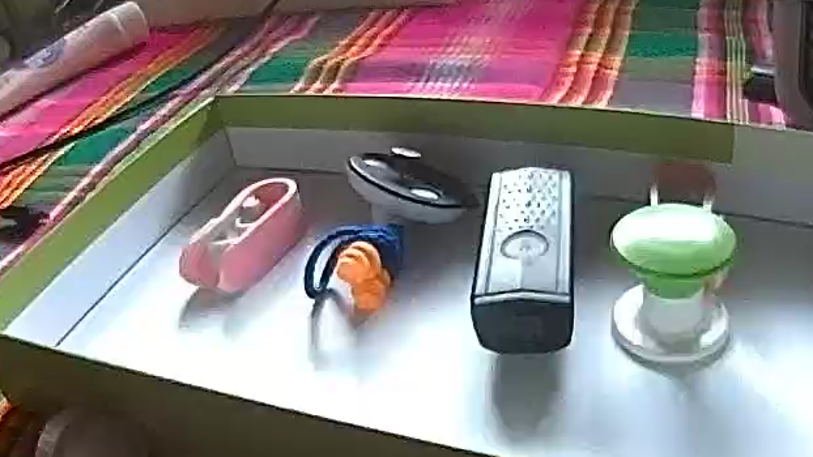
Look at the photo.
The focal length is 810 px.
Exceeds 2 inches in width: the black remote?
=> no
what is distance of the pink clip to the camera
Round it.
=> 10 inches
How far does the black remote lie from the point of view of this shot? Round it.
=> 8 inches
